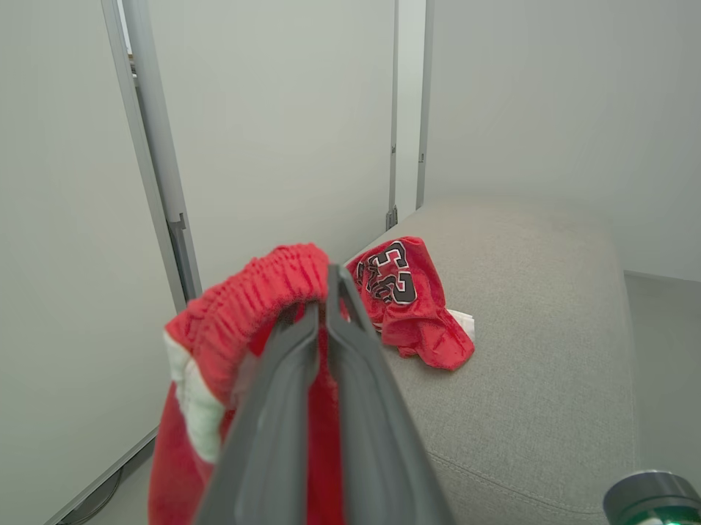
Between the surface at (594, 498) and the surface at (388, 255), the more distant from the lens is the surface at (388, 255).
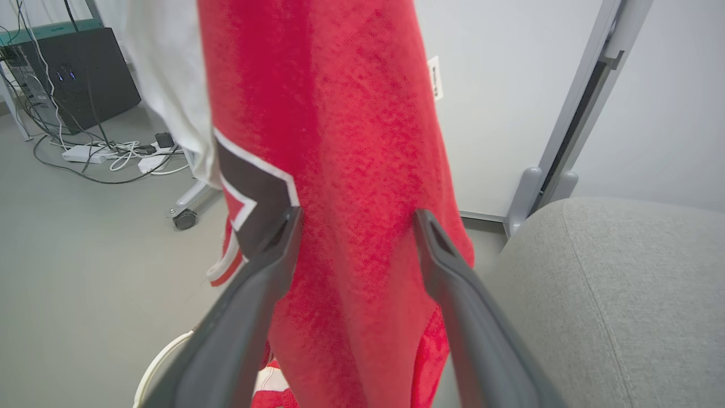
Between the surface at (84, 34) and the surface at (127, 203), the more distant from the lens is the surface at (84, 34).
